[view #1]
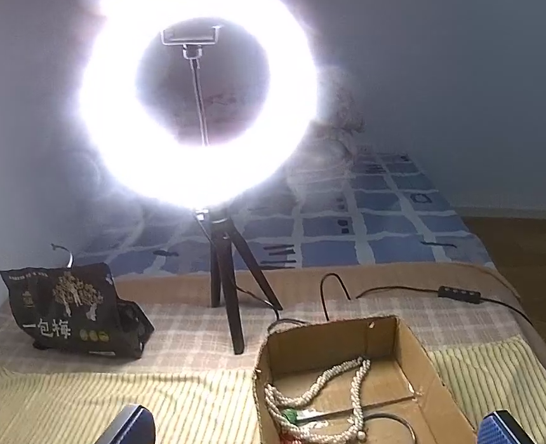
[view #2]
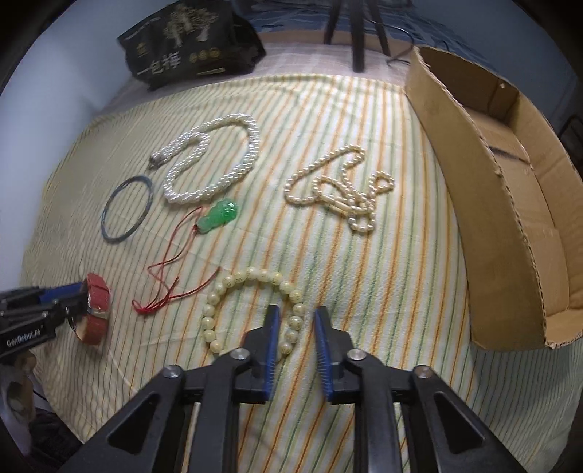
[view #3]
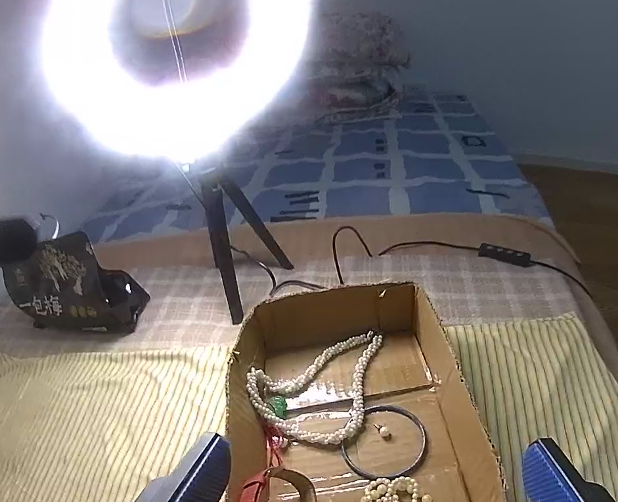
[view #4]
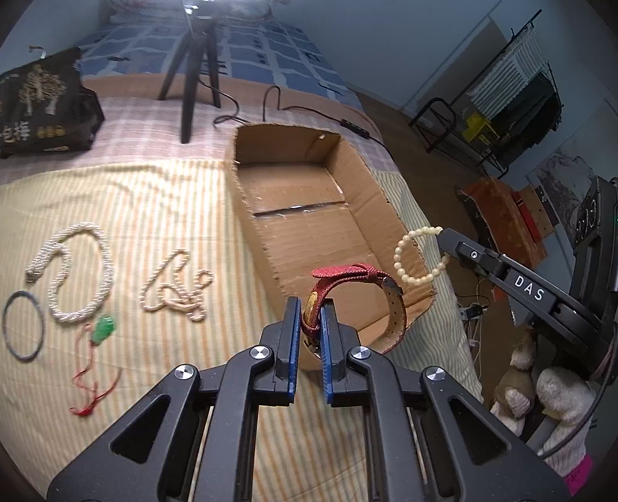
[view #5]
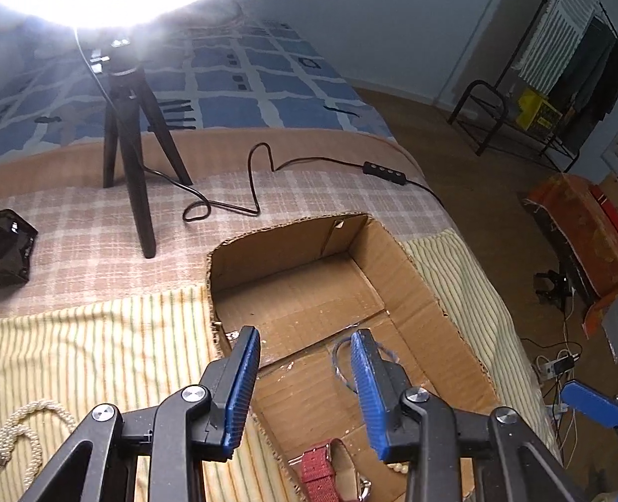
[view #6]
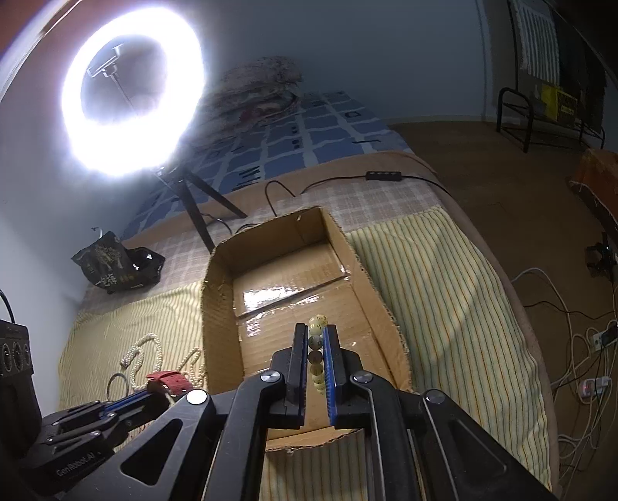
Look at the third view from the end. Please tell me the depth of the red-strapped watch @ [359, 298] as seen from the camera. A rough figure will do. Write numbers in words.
two hundred seventy-one millimetres

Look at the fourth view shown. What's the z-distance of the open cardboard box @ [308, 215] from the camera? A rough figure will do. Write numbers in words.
two hundred ninety-eight millimetres

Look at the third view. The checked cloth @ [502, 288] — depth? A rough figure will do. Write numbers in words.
four hundred thirty-five millimetres

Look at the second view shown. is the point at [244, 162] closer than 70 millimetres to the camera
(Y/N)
N

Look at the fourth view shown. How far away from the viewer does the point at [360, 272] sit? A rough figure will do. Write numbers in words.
one hundred twenty-five millimetres

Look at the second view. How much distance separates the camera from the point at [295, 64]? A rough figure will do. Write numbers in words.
two hundred nineteen millimetres

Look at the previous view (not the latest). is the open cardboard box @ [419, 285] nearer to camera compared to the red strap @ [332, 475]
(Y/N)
N

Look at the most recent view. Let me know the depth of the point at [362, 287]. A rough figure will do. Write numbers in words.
two hundred forty-six millimetres

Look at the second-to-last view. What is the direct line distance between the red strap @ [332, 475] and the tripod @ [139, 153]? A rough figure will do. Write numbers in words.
two hundred eighty-eight millimetres

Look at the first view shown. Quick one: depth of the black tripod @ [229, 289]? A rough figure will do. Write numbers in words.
five hundred fourteen millimetres

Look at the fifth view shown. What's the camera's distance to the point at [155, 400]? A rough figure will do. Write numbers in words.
one hundred ninety-six millimetres

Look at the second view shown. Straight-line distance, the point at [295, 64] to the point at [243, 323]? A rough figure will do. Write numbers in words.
three hundred eight millimetres

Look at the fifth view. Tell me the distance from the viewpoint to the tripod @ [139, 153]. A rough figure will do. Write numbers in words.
two hundred thirty millimetres

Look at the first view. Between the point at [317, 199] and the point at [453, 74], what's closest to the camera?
the point at [317, 199]

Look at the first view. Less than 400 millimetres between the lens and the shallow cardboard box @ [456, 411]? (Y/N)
Y

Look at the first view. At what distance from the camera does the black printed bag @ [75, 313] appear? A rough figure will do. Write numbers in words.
five hundred one millimetres

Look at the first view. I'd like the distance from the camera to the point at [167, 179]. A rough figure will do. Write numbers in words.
four hundred seventy-seven millimetres

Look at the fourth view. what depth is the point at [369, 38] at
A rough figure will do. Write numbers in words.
one thousand one hundred fifty-five millimetres

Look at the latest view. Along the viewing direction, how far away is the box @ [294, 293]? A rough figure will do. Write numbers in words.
two hundred ninety-nine millimetres

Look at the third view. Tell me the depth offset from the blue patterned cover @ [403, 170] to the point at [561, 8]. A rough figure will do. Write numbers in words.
three hundred sixty-seven millimetres

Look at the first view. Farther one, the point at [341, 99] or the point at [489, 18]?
the point at [489, 18]

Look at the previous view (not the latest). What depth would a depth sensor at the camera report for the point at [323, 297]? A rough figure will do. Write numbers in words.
two hundred eighty-seven millimetres

